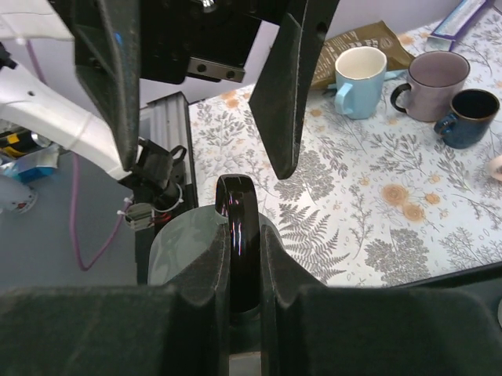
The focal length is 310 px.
Question: If the image were flipped vertically, which would be further left, the mauve mug at (x=438, y=74) or the blue mug at (x=361, y=66)?
Answer: the blue mug

Question: The arm nudges the mauve mug at (x=438, y=74) directly toward the blue mug at (x=361, y=66). In which image direction does the mauve mug at (x=438, y=74) move, left or right?
Answer: left

Question: Where should a text box go to avoid covering the navy mug at (x=474, y=107), left or right?
Answer: left

